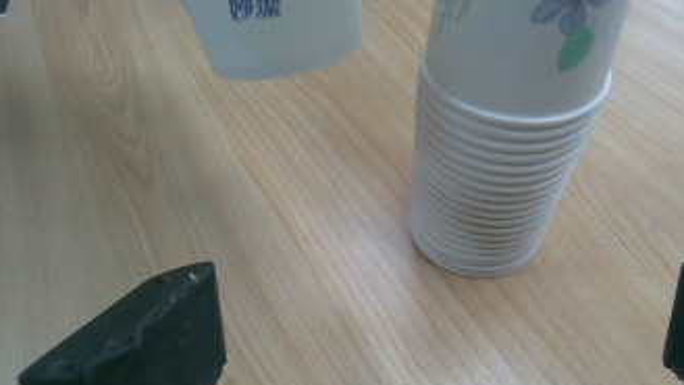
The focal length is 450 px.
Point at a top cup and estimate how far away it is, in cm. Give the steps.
Position in the image: (518, 55)
Edge pixels: (425, 59), (610, 59)
Size in the image = 610 - 425 = 185 px
True size ≈ 6.2 cm
Distance from the camera = focal length * true size / size in the image = 450 * 6.2 / 185 = 15.1 cm
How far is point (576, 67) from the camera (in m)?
0.142
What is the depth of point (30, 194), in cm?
26.3
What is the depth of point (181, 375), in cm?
7.3
